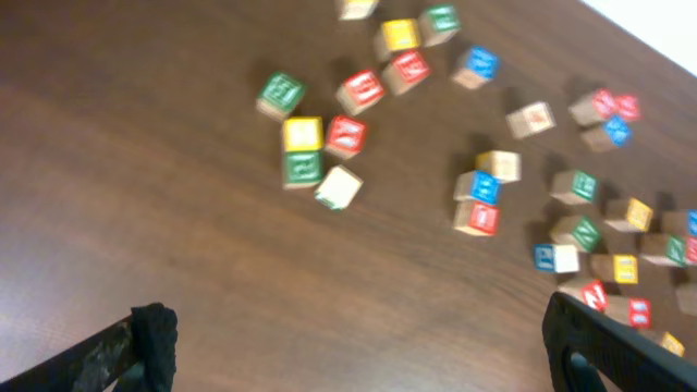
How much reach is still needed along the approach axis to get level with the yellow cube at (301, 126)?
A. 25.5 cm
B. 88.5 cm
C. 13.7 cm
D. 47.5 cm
A. 25.5 cm
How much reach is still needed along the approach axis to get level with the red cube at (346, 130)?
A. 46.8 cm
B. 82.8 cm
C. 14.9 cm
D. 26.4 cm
D. 26.4 cm
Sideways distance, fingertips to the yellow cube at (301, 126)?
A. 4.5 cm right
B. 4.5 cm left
B. 4.5 cm left
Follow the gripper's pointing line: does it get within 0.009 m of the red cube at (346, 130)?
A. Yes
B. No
B. No
